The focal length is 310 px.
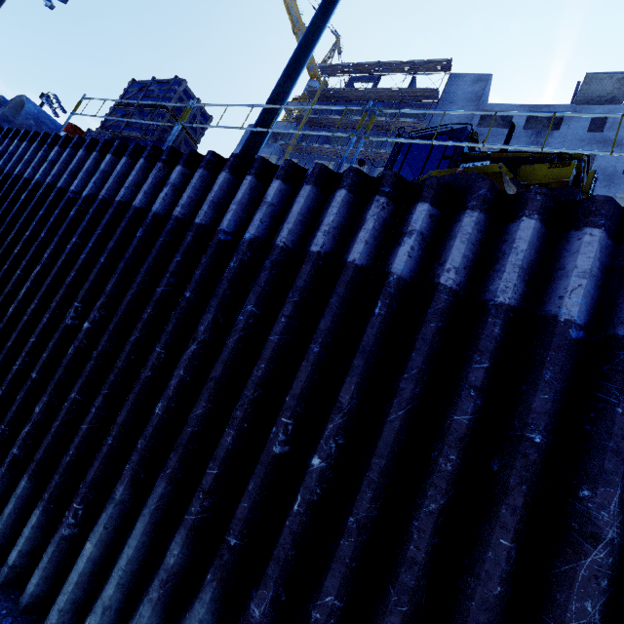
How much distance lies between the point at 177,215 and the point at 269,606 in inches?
189

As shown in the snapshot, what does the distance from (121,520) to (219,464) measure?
1.44 metres

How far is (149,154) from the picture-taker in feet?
18.3

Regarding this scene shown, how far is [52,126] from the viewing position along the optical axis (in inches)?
408

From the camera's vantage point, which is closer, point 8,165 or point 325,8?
point 325,8

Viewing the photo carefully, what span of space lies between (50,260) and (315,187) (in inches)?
198

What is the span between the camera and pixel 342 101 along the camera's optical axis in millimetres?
38000

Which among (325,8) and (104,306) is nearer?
(104,306)

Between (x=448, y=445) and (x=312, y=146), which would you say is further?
(x=312, y=146)

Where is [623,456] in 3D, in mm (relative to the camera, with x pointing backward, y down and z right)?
(-2234, 1037, 2231)

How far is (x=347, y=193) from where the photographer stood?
151 inches

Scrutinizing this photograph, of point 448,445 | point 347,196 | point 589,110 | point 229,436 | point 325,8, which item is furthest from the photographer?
point 589,110

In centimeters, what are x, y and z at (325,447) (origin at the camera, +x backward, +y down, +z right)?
(-294, 127, 12)

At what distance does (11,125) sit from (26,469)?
10800 mm

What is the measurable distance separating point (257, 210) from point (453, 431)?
3.50 m

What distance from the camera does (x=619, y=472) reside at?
2.22m

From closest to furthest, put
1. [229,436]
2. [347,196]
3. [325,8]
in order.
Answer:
1. [229,436]
2. [347,196]
3. [325,8]

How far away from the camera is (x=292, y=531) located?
2.80 metres

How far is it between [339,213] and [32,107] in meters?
12.2

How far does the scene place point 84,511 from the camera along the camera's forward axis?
3695mm

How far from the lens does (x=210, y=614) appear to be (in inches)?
113

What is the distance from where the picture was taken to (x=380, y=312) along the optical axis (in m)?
3.18

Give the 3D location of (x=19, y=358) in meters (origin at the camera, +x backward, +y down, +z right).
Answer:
(-4.92, 0.73, -4.62)
